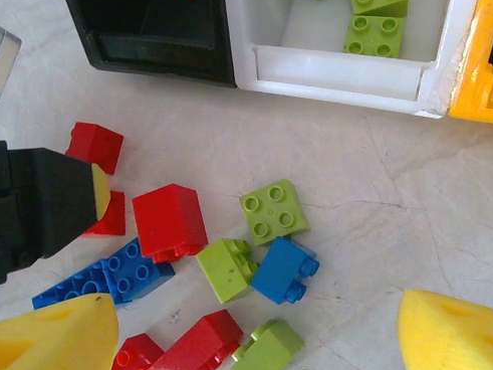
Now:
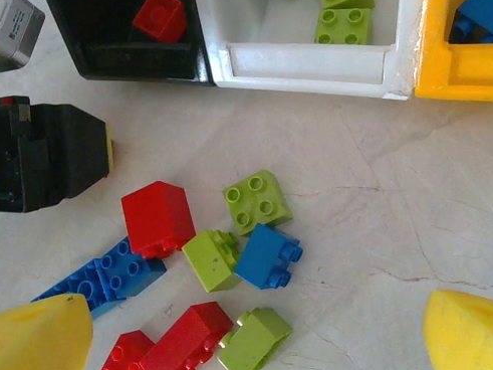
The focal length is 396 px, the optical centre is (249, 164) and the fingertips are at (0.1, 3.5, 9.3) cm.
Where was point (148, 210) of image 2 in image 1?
[161, 214]
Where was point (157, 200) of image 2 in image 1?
[170, 204]
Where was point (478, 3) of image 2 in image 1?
out of view
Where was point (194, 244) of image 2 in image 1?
[209, 253]
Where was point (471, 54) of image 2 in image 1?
out of view
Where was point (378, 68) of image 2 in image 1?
[413, 85]
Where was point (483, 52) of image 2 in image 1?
out of view
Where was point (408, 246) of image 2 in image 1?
[428, 267]
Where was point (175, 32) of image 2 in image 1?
[194, 26]
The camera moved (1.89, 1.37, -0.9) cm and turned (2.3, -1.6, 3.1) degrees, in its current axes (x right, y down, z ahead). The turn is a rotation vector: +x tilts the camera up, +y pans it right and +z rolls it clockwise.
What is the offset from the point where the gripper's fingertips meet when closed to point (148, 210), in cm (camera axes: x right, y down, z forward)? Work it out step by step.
Same point in image 1: (161, 214)
Lens distortion: small
Corrected for the turn = (161, 214) rotated by (-2.3, 1.6, -3.1) degrees = (175, 234)
Shift in x = 175 - 148 = 27 px
Pixels from centre = 175 - 249 = -74 px
Depth = (focal length * move right - pixels from centre * move ahead) / shift = (396 * 1.89 - (-74) * (-0.9)) / 27 = (748.44 - 66.6) / 27 = 681.84 / 27 = 25.3 cm
Right of the camera = (x - centre x) * depth / focal length = (148 - 249) * 25.3 / 396 = -6.5 cm
Down from the camera = (y - centre y) * depth / focal length = (210 - 164) * 25.3 / 396 = 2.9 cm
From the fingertips = (right, down, depth) - fingertips = (-6.5, 2.9, 25.3) - (0.1, 3.5, 9.3) = (-6.6, -0.6, 16.0) cm
If I closed now, would that point be between the fingertips? no
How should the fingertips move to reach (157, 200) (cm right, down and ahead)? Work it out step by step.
Same point in image 1: (170, 204)
Lens distortion: small
Corrected for the turn = (170, 204) rotated by (-2.3, 1.6, -3.1) degrees = (184, 224)
Shift in x = 184 - 157 = 27 px
Pixels from centre = 184 - 249 = -65 px
Depth = (focal length * move right - pixels from centre * move ahead) / shift = (396 * 1.89 - (-65) * (-0.9)) / 27 = (748.44 - 58.5) / 27 = 689.94 / 27 = 25.6 cm
Right of the camera = (x - centre x) * depth / focal length = (157 - 249) * 25.6 / 396 = -5.9 cm
Down from the camera = (y - centre y) * depth / focal length = (200 - 164) * 25.6 / 396 = 2.3 cm
From the fingertips = (right, down, depth) - fingertips = (-5.9, 2.3, 25.6) - (0.1, 3.5, 9.3) = (-6.0, -1.2, 16.3) cm
If I closed now, would that point be between the fingertips? no
